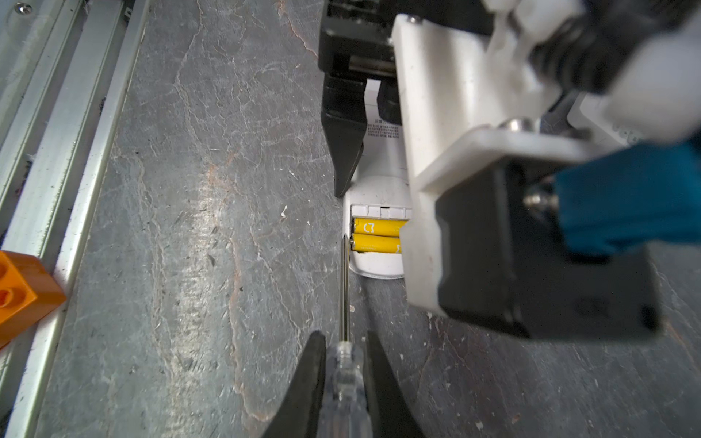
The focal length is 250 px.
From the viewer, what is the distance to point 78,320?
0.447ft

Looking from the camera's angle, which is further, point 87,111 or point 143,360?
point 87,111

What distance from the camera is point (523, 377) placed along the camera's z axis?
0.531ft

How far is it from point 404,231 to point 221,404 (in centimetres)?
13.9

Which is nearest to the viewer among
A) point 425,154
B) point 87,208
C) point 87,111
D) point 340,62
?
point 425,154

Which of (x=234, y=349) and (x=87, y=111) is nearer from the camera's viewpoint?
(x=234, y=349)

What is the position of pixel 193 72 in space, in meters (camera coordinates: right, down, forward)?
(-0.121, -0.103, 0.197)

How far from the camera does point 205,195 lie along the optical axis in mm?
168

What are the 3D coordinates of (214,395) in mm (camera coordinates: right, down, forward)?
(-72, 96, 135)

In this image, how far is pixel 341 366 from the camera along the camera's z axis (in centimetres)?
7.4

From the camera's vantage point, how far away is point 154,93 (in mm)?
185

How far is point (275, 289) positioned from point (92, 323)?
0.099 m

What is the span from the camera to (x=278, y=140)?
0.619ft

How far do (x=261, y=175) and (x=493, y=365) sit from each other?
0.199 m

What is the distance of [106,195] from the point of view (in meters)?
0.158

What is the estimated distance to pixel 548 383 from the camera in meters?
0.163

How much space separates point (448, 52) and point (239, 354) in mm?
171
